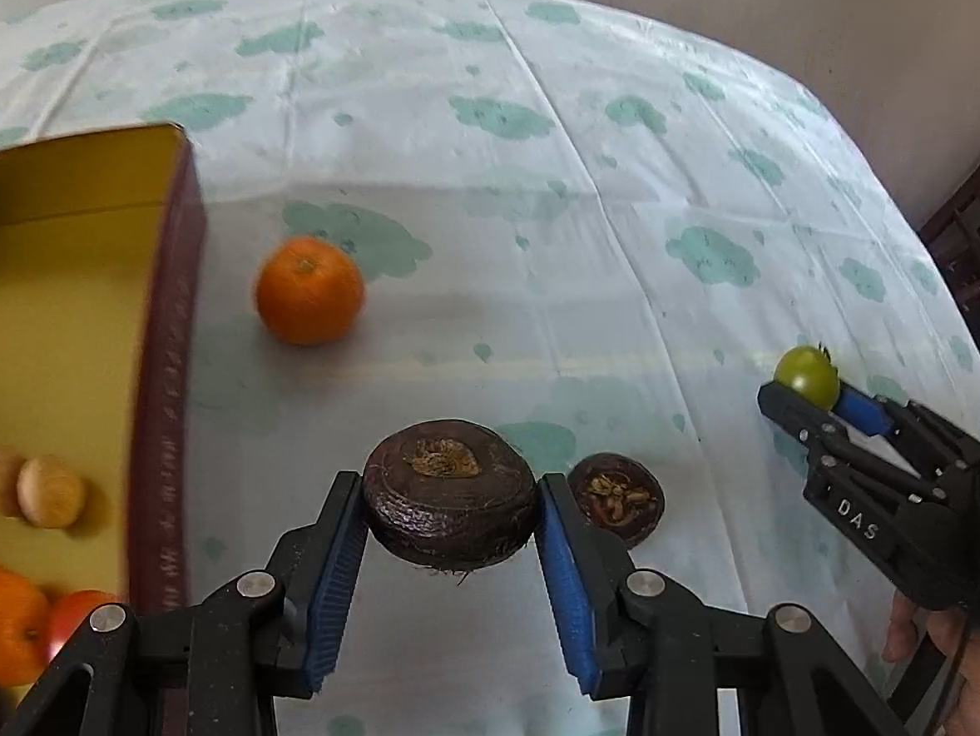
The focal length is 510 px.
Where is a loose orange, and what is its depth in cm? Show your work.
Position in the image: (310, 290)
Opposite edges: (288, 345), (329, 243)
Apparent span = √((329 − 288)² + (345 − 243)²) = 110 px
Actual span ≈ 4.0 cm
Distance = focal length × actual span / apparent span = 510 × 4.0 / 110 = 18.5 cm
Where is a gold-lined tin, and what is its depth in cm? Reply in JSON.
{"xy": [40, 257], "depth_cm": 18.2}
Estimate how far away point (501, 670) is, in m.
0.14
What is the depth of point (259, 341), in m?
0.19
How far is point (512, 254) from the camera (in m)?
0.24
